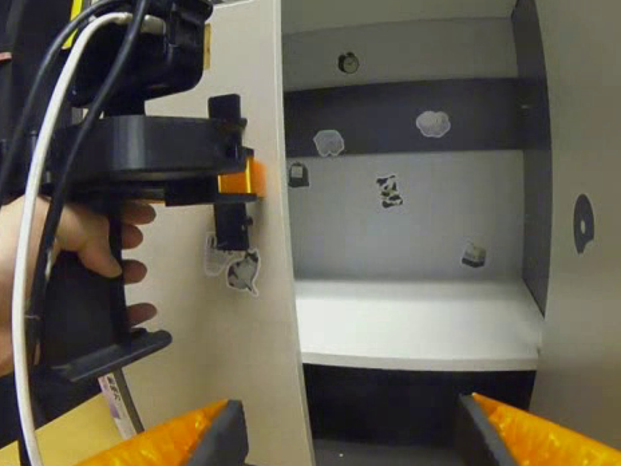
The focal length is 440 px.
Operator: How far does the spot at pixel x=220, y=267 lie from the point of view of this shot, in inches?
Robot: 15 in
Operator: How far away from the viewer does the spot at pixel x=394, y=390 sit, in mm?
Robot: 600 mm
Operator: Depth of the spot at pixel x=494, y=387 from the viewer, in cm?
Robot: 54 cm
